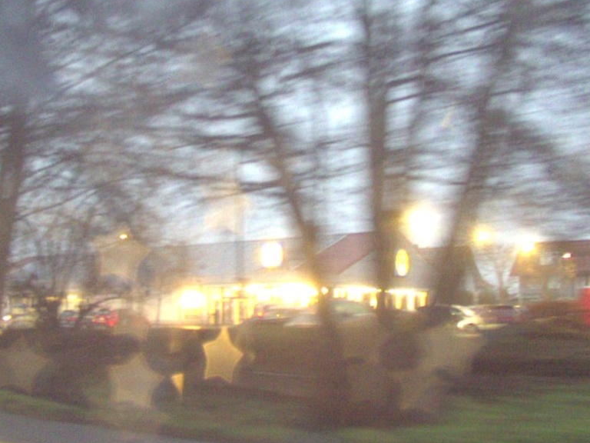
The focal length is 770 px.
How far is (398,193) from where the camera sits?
12658mm

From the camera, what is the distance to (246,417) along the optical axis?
13.5m

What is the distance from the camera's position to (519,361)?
43.2 feet

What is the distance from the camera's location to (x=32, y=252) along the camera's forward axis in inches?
1004

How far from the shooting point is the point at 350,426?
11599 millimetres

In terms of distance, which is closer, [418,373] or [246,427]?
[418,373]

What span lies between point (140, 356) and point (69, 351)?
3.69 meters

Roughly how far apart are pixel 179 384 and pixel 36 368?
6645 mm

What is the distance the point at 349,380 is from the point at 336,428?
2.72 feet

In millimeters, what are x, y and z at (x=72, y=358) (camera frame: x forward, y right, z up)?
(21287, -6415, -3811)

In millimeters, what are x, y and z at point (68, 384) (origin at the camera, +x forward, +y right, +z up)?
(19352, -5944, -4156)

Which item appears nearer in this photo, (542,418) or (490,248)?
(542,418)

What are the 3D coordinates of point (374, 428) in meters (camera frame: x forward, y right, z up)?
(11.55, 1.18, -3.01)

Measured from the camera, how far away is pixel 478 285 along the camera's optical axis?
1125cm

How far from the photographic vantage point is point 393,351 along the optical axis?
1159cm

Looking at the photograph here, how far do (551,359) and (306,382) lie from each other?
4.29 meters

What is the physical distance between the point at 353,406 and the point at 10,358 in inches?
586

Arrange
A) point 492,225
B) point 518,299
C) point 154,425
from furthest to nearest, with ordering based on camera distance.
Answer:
1. point 518,299
2. point 154,425
3. point 492,225

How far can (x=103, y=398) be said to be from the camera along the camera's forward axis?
1715 centimetres

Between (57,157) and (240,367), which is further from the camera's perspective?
(240,367)

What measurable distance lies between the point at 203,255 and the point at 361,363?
12.9m

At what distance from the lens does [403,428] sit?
1085cm

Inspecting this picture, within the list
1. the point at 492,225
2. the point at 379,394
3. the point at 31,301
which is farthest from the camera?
the point at 31,301
